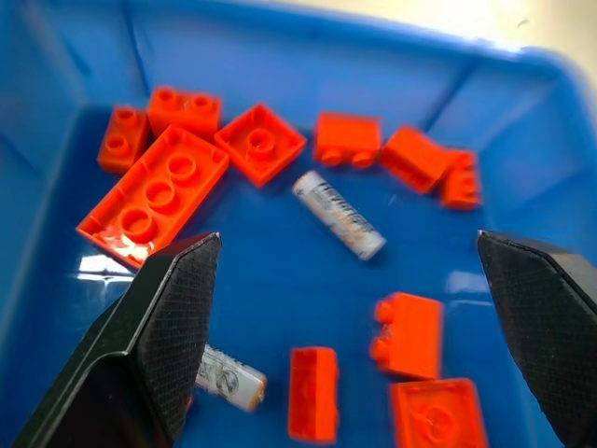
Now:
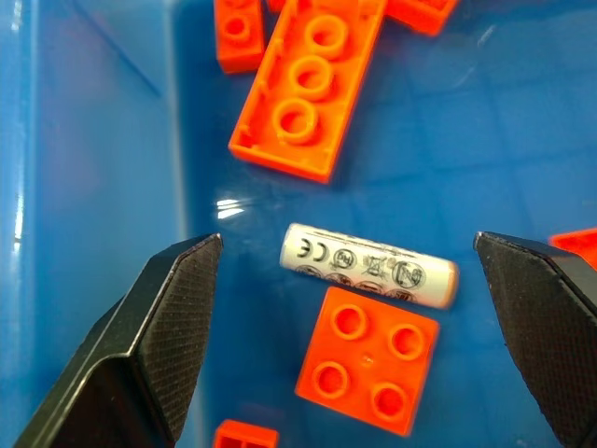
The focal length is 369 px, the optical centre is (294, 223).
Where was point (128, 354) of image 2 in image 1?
on the gripper
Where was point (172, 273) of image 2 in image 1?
on the gripper
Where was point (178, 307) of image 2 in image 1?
on the gripper
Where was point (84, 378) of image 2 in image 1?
on the gripper
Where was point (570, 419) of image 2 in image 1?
on the gripper
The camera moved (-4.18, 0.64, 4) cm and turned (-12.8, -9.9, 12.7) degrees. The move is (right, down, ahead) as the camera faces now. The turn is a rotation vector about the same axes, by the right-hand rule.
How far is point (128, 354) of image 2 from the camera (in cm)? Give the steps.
Same point in image 1: it moves with the camera, so can't triangulate
Depth ≈ 5.6 cm
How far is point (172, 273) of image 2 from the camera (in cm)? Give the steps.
Same point in image 1: it moves with the camera, so can't triangulate
Depth ≈ 7.1 cm
